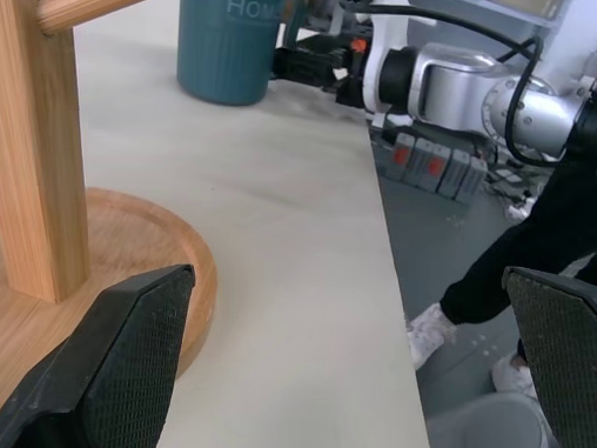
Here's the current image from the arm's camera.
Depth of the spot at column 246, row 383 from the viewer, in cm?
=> 17.8
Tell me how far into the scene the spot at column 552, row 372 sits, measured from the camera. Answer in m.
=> 0.080
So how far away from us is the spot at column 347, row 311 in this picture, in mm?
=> 226
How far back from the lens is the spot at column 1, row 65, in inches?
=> 5.2
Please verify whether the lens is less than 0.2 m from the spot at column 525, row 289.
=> yes
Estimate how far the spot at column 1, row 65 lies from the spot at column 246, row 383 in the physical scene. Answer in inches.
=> 5.2
